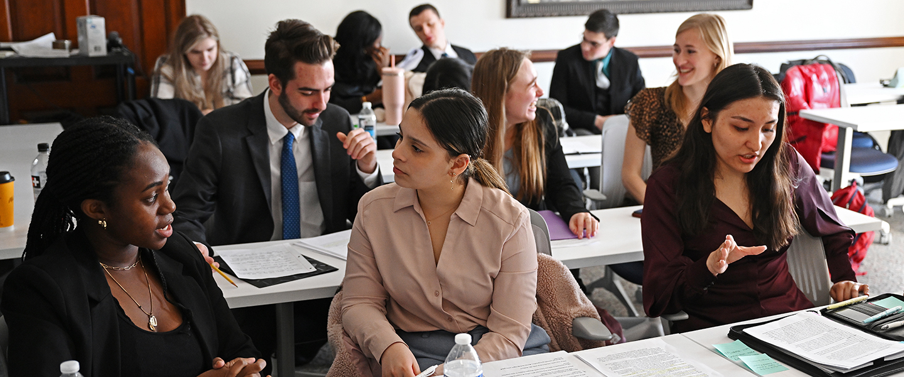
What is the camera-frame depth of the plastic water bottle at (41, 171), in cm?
245.3
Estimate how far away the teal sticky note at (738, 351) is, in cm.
159.6
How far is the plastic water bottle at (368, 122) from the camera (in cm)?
372.3
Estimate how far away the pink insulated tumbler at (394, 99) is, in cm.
411.3
